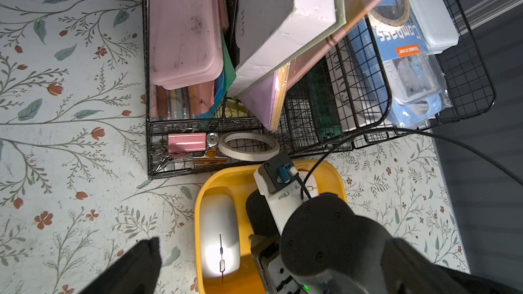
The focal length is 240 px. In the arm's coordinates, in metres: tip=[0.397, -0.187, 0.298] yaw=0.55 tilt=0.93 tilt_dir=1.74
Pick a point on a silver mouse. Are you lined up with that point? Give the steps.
Silver mouse: pixel (218, 234)
Where the gripper would land if lowered straight down: (178, 225)
Error right in the picture ≈ 0.050 m
Error up in the picture ≈ -0.011 m
Picture right, in the arm's axes = (cos(yaw), sin(yaw)) = (cos(0.55), sin(0.55)) = (0.853, 0.523)
Picture up, in the arm's axes = (-sin(yaw), cos(yaw)) = (-0.523, 0.853)
Move = error right · picture right + error up · picture up = 0.050 · (0.853, 0.523) + (-0.011) · (-0.523, 0.853) = (0.048, 0.017) m
New position = tip + move = (0.397, -0.187) + (0.048, 0.017) = (0.445, -0.170) m
Distance to move = √(0.048² + 0.017²) = 0.051 m
Lined up (within 0.02 m)? 0.051 ≥ 0.02, so no
